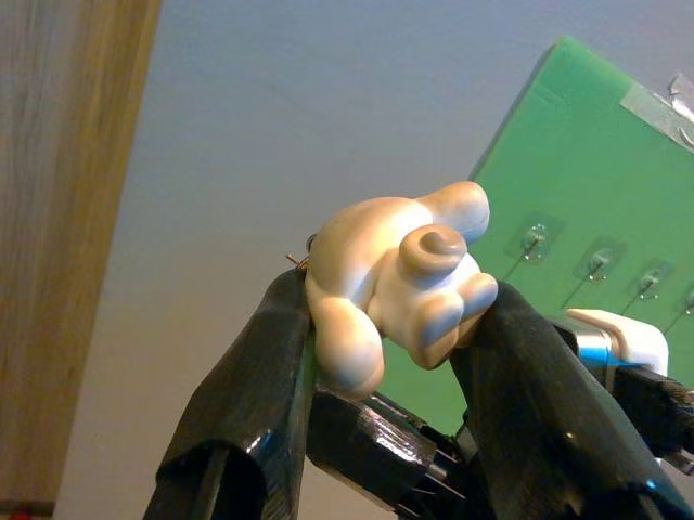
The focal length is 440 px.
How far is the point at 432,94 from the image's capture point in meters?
0.37

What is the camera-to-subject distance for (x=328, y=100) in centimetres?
36.3

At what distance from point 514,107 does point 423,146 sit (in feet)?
0.28

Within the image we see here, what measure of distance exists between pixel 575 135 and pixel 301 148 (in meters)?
0.25

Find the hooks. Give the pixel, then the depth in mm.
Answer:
(595, 264), 466 mm

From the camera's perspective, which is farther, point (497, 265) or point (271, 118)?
point (497, 265)

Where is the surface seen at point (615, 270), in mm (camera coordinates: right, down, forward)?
(288, 6, 470)

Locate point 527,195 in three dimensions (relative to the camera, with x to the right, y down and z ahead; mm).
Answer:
(171, -66, 418)

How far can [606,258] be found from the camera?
462 mm

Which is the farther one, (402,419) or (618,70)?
(618,70)

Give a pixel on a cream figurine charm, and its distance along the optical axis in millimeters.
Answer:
(396, 277), 80 millimeters

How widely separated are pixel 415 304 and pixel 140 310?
1.411 feet

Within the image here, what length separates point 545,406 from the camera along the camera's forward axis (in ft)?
0.20

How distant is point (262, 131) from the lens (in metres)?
0.37

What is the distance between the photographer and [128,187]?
1.242 ft

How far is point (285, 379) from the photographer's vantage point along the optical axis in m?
0.07

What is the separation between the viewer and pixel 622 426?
0.06 metres

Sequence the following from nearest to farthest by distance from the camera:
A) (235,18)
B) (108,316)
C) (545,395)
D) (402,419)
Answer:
(545,395) < (402,419) < (235,18) < (108,316)

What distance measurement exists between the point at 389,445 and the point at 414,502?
22 millimetres
